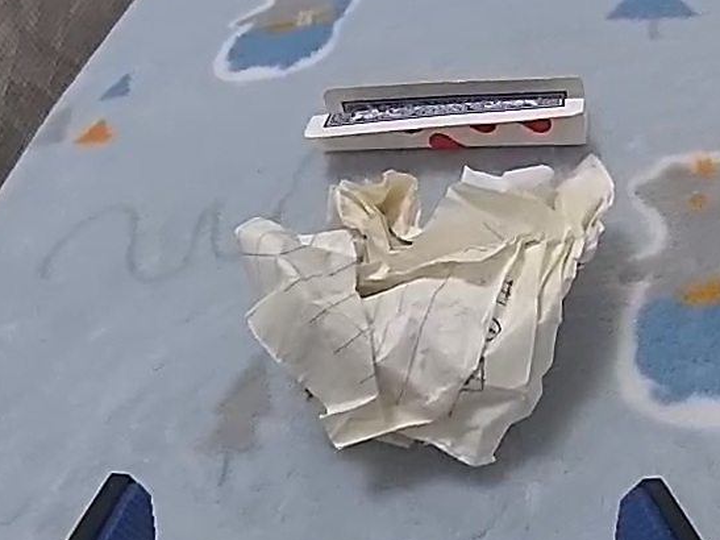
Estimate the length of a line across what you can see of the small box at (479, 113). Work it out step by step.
Real size ≈ 8.6 cm
Edge pixels: (310, 120), (586, 110)
Size in the image = √((586 − 310)² + (120 − 110)²) = 276 px
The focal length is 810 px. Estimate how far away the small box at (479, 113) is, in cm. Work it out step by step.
Distance = focal length × real size / size in the image = 810 × 8.6 / 276 = 25.2 cm
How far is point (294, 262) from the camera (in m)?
0.169
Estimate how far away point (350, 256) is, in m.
0.176
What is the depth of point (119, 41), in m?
0.354
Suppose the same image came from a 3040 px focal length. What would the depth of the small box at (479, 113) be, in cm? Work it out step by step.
Distance = focal length × real size / size in the image = 3040 × 8.6 / 276 = 94.7 cm
